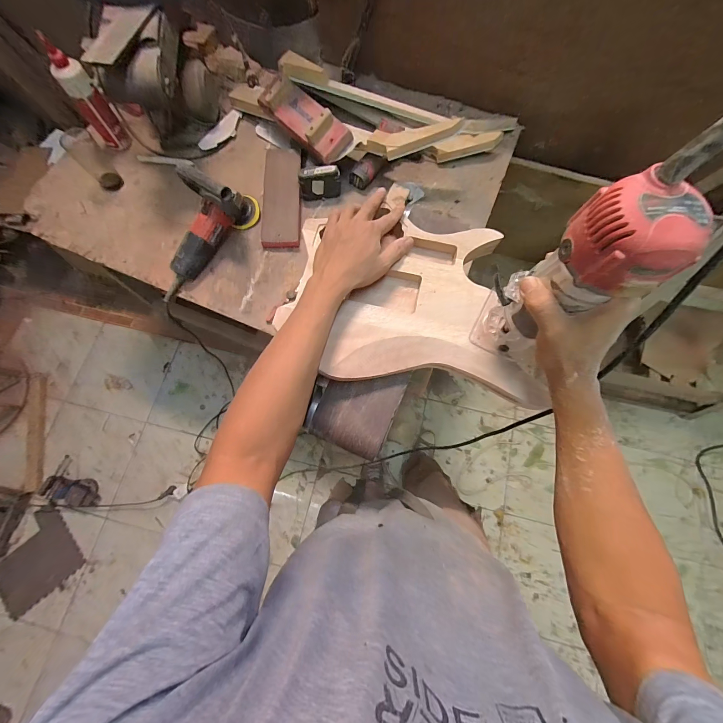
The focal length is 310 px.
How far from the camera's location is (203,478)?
11.12 inches

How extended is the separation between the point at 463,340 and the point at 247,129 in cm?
92.3

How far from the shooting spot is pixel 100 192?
0.810 meters

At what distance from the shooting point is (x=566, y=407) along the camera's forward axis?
1.032ft

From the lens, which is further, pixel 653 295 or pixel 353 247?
pixel 653 295

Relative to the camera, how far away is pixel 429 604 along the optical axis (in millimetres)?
284

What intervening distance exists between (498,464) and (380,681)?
1.320 metres

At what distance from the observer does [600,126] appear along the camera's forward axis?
0.859m

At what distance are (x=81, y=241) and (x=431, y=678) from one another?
1.109 metres

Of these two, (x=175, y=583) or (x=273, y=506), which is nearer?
(x=175, y=583)

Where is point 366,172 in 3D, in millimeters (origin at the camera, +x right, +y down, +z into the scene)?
(14, -493, 796)

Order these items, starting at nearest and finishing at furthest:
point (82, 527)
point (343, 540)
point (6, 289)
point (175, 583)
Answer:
point (175, 583) < point (343, 540) < point (82, 527) < point (6, 289)

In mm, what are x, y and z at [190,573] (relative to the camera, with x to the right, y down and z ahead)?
(-115, 144, 207)

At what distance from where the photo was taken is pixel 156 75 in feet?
2.007

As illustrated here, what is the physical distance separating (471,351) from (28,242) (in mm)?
2170

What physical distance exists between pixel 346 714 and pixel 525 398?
0.352 m

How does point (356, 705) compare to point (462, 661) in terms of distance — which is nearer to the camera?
point (356, 705)

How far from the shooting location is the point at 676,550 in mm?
1162

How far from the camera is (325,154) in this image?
0.752m

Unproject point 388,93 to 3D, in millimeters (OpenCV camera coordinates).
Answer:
(80, -780, 886)

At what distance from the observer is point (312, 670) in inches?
7.15

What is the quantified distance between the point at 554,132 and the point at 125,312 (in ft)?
6.243

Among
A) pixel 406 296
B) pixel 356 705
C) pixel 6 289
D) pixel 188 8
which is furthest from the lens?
pixel 6 289
